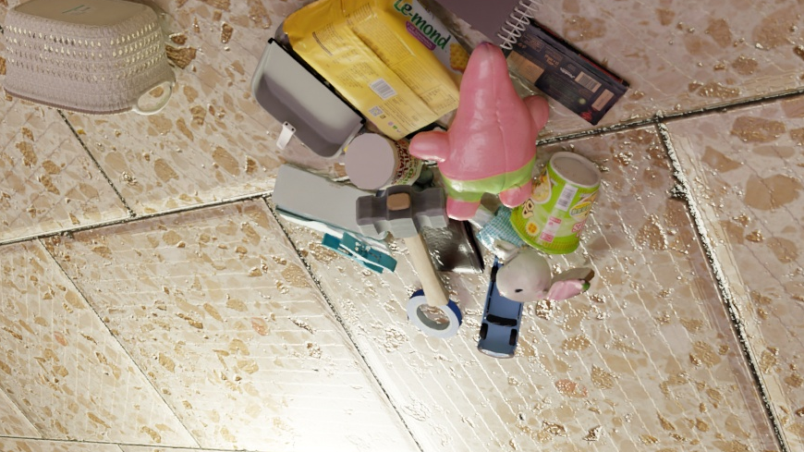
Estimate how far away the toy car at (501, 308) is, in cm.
123.4
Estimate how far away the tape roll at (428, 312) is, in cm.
139.4
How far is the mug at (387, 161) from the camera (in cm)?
116.0
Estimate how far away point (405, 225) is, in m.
1.196
